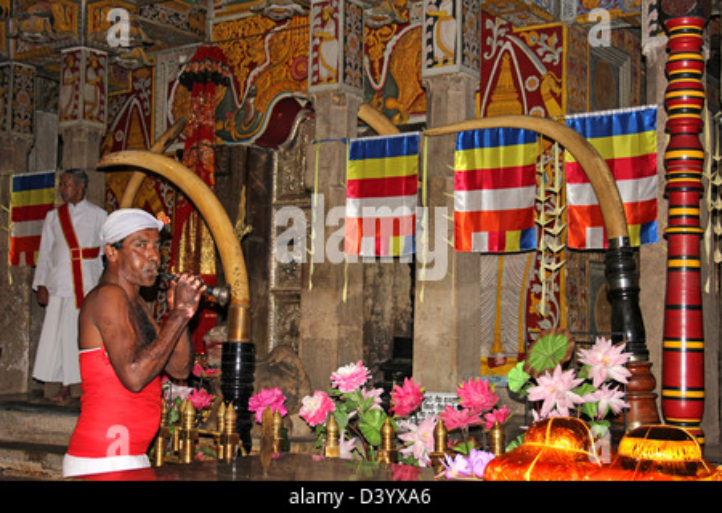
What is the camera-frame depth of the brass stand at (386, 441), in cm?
412.5
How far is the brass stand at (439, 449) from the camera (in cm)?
389.3
